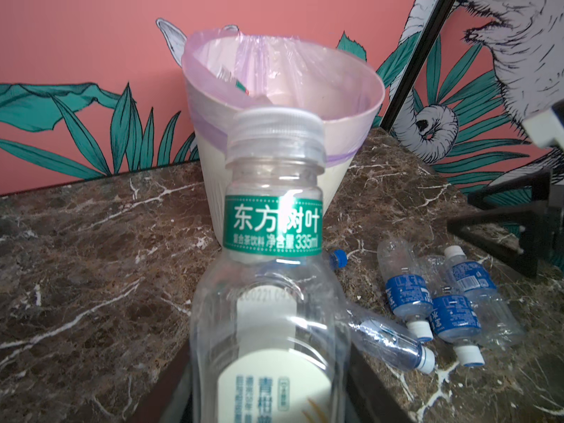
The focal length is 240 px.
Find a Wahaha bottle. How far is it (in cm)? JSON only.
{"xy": [407, 293], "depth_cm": 38.7}
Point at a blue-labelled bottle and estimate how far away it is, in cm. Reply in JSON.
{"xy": [501, 328], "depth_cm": 36.5}
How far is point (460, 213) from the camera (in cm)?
60.7
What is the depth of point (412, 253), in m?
0.441
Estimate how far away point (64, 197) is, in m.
0.517
